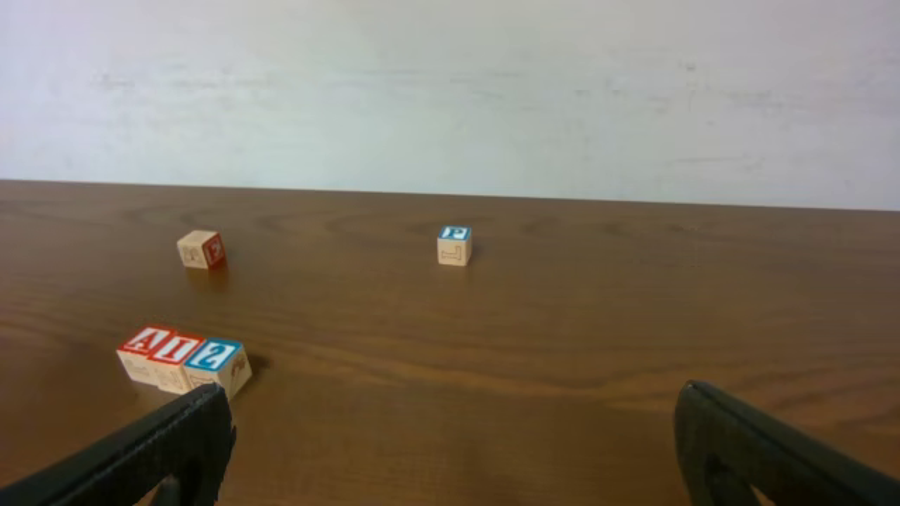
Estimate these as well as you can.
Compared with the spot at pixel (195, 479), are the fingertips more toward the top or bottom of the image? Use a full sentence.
The fingertips are nearer the top of the image than the spot at pixel (195, 479).
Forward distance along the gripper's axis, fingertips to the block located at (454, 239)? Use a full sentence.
Projected onto the approach axis, the distance from the fingertips to the block located at (454, 239) comes to 35.0 cm.
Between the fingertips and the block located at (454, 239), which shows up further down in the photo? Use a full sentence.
In the photo, the fingertips appear further down.
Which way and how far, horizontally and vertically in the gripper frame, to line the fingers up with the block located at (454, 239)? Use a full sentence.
The alignment correction needed for the block located at (454, 239) in the tool frame is 0.7 cm to the right and 10.9 cm down.
